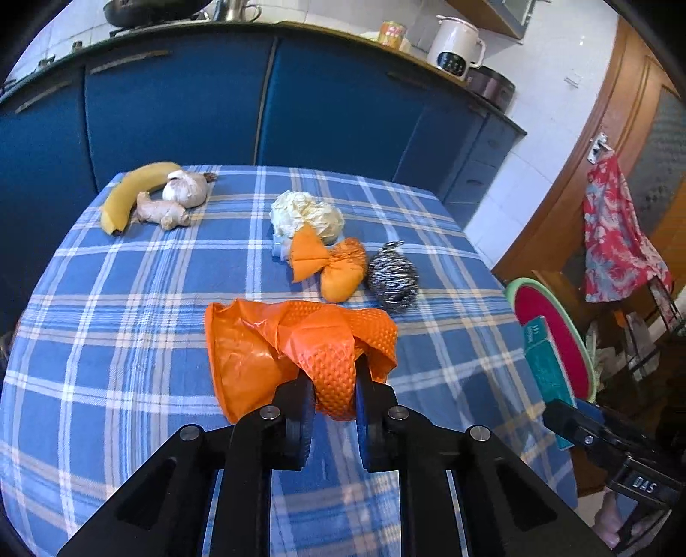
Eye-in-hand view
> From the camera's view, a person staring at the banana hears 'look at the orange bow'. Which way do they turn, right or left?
Right.
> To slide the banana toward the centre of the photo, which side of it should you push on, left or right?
Left.
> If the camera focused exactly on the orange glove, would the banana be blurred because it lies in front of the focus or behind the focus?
Behind the focus.
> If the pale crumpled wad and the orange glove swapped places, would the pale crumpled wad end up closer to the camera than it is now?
Yes.
